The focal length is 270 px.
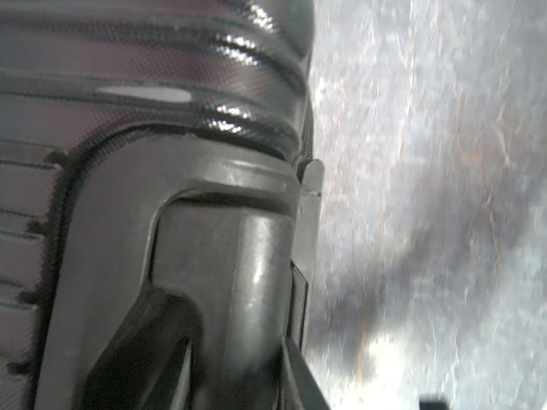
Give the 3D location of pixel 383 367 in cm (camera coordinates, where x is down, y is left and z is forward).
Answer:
(14.6, -10.2, 28.4)

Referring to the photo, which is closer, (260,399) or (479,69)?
(260,399)

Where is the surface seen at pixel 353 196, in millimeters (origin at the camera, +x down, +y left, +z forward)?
(-8, -78, 295)

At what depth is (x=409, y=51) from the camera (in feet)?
1.02

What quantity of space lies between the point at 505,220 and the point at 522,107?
4.20 inches

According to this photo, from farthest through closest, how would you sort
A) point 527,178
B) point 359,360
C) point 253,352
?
1. point 527,178
2. point 359,360
3. point 253,352

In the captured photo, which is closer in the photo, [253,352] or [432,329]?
[253,352]

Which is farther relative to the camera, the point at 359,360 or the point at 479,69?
the point at 479,69

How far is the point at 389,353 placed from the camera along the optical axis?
0.936 ft

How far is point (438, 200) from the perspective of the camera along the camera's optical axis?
0.30 m

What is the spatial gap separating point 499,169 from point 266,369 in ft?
1.08

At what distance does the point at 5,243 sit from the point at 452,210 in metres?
0.34

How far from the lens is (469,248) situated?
0.30 metres

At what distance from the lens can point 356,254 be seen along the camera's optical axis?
0.29m

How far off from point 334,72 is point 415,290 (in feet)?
0.73

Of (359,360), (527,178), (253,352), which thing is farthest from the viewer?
(527,178)

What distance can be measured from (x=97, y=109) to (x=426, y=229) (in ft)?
1.00

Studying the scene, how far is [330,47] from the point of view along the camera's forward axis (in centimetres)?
30.5

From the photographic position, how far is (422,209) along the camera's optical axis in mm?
298

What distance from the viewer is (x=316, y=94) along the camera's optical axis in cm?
30.1

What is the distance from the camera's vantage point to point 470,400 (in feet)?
0.94

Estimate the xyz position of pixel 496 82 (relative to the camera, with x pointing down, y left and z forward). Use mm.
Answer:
(-115, -218, 312)

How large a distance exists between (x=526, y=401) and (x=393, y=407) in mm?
116
